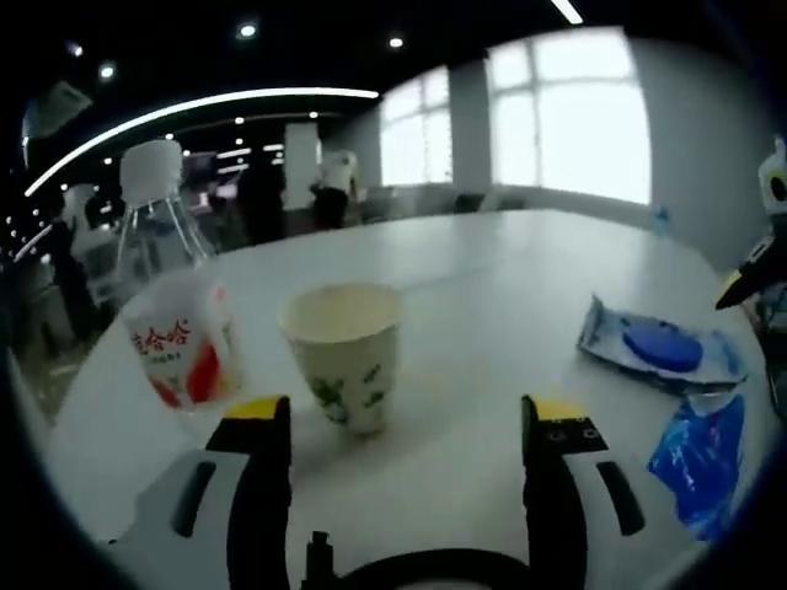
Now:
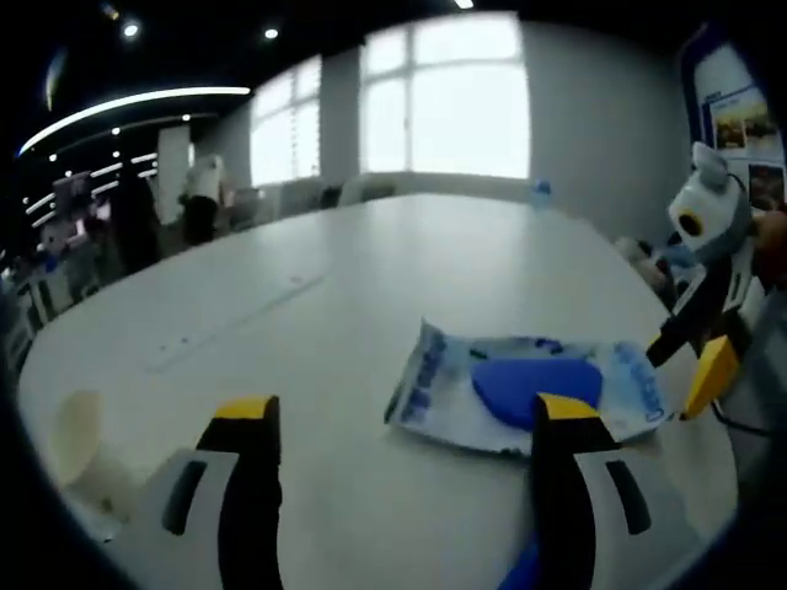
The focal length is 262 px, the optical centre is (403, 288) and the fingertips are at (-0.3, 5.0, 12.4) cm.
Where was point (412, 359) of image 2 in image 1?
[590, 314]
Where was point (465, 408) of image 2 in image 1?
[621, 349]
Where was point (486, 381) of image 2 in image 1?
[633, 336]
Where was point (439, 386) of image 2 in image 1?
[604, 335]
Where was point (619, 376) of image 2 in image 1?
[714, 350]
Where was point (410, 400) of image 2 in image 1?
[591, 337]
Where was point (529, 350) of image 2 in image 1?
[655, 327]
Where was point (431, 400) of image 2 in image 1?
[602, 340]
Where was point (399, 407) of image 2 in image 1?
[585, 338]
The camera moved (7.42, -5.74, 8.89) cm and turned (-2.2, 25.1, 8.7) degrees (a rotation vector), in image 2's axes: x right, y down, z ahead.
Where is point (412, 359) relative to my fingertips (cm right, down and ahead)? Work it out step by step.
Match in image 1: (590, 314)
Lens distortion: significant, but it mostly cancels in the depth
With the camera's turn undone = (590, 314) rotated by (2.2, -25.1, -8.7) degrees = (452, 284)
Shift in y = 284 − 359 = -75 px
Pixels from centre = 284 − 288 = -4 px
Depth = (focal length × move down − pixels from centre × move ahead) / shift = (262 × (-5.74) − (-4) × 8.89) / (-75) = (-1503.88 − (-35.56)) / (-75) = -1468.32 / (-75) = 19.6 cm
Right of the camera = (x − centre x) × depth / focal length = (412 − 403) × 19.6 / 262 = 0.7 cm
Down from the camera = (y − centre y) × depth / focal length = (359 − 288) × 19.6 / 262 = 5.3 cm
Offset = (right, down, depth) − fingertips = (0.7, 5.3, 19.6) − (-0.3, 5.0, 12.4) = (1.0, 0.3, 7.2) cm
Is that point where the fingertips would close? no
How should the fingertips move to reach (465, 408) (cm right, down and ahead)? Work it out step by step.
Match in image 1: (621, 349)
Lens distortion: significant, but it mostly cancels in the depth
With the camera's turn undone = (621, 349) rotated by (2.2, -25.1, -8.7) degrees = (475, 308)
Shift in y = 308 − 408 = -100 px
Pixels from centre = 308 − 288 = 20 px
Depth = (focal length × move down − pixels from centre × move ahead) / shift = (262 × (-5.74) − 20 × 8.89) / (-100) = (-1503.88 − 177.8) / (-100) = -1681.68 / (-100) = 16.8 cm
Right of the camera ≈ 4.4 cm
Down from the camera ≈ 8.5 cm
Offset = (right, down, depth) − fingertips = (4.4, 8.5, 16.8) − (-0.3, 5.0, 12.4) = (4.7, 3.5, 4.4) cm
Is that point where the fingertips would close? no
